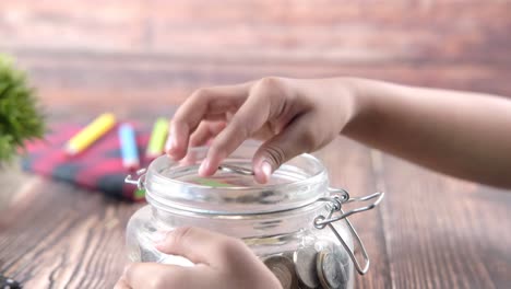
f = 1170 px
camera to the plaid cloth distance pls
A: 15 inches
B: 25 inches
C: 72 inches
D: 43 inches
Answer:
D
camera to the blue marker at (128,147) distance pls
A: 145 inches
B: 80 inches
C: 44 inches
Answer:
C
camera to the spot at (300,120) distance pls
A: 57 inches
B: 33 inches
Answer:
B
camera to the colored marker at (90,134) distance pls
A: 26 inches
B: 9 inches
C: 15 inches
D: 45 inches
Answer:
D
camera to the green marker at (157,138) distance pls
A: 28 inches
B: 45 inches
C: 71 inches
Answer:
B
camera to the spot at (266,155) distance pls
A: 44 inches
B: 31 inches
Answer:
B
